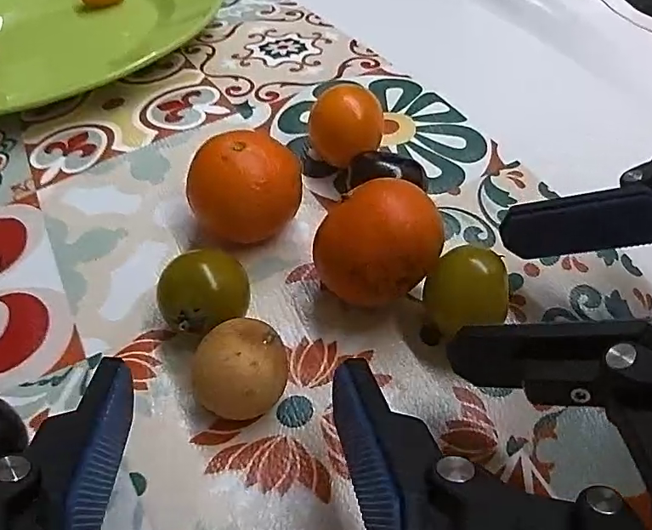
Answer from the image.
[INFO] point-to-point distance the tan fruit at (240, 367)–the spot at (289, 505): 3.9 cm
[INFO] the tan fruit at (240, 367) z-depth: 12.5 cm
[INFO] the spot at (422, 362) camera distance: 15.4 cm
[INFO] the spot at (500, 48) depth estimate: 28.7 cm
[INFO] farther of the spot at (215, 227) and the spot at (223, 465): the spot at (215, 227)
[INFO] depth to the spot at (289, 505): 12.5 cm
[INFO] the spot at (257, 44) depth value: 27.5 cm
